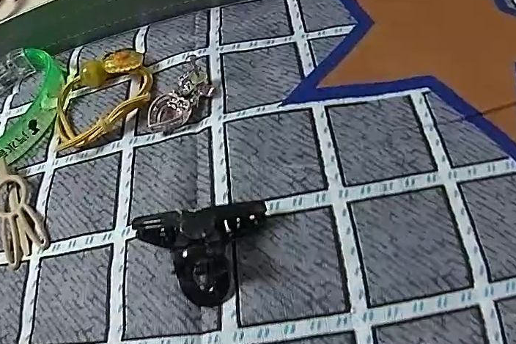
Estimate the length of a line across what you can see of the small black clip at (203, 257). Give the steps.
True size ≈ 3.0 cm
Edges: (198, 210), (210, 306)
Size in pixels = √((210 − 198)² + (306 − 210)²) = 97 px
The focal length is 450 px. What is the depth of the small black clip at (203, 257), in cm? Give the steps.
Depth = focal length × true size ÷ size in pixels = 450 × 3.0 ÷ 97 = 13.9 cm
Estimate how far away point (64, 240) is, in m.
0.17
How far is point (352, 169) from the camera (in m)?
0.15
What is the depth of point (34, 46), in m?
0.22
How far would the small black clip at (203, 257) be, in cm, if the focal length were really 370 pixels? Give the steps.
Depth = focal length × true size ÷ size in pixels = 370 × 3.0 ÷ 97 = 11.4 cm
